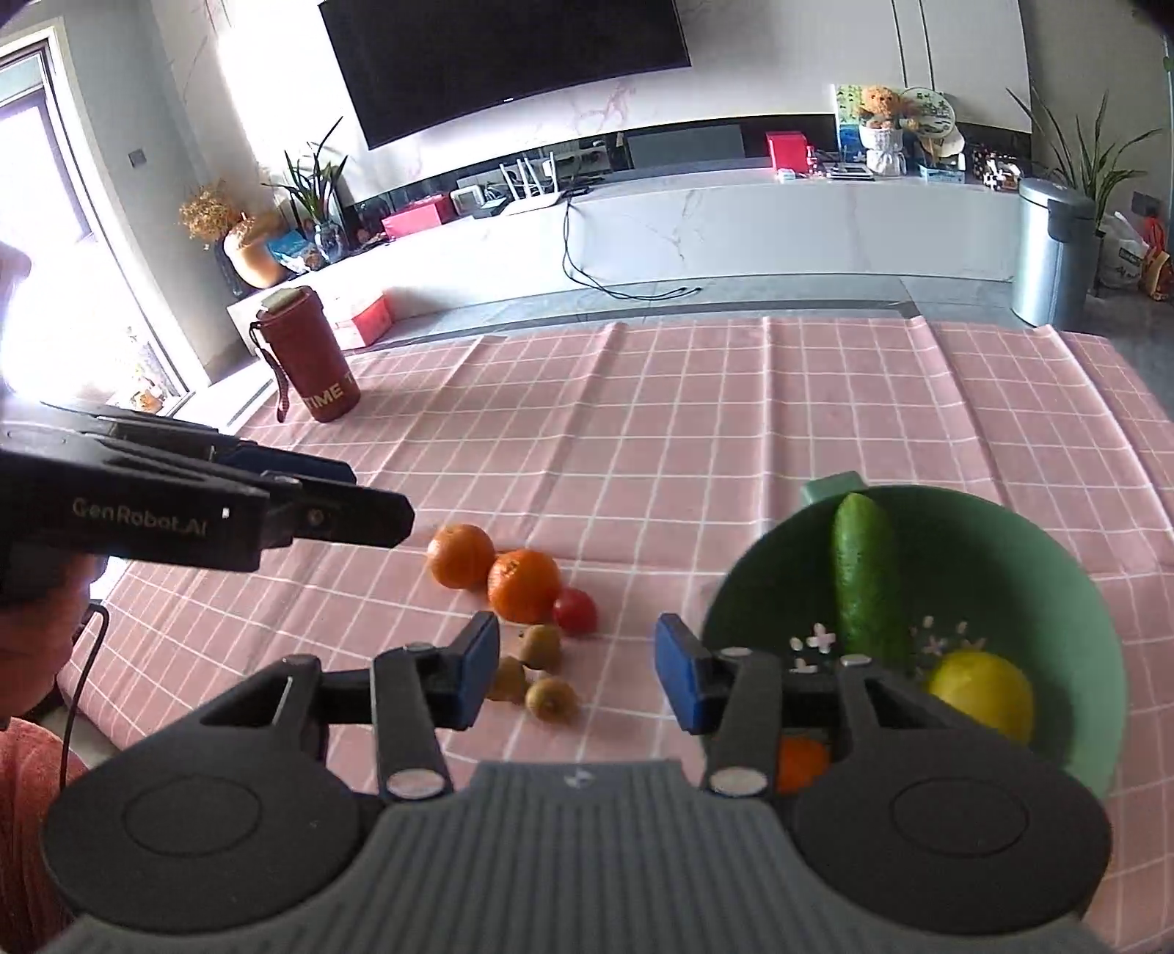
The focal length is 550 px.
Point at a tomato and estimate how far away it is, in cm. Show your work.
Pixel: (577, 614)
Opposite edges: (575, 589), (575, 634)
Size in pixels = 634 − 589 = 45 px
Physical size ≈ 2.7 cm
Distance = focal length × physical size / size in pixels = 550 × 2.7 / 45 = 33.0 cm
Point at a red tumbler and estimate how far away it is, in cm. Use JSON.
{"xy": [307, 356], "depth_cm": 57.6}
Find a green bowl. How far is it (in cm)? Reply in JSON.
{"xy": [976, 564], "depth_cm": 23.0}
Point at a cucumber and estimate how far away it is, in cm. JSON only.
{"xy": [866, 571], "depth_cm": 22.1}
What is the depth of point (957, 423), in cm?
36.9
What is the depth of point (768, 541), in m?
0.243
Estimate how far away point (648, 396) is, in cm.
49.8
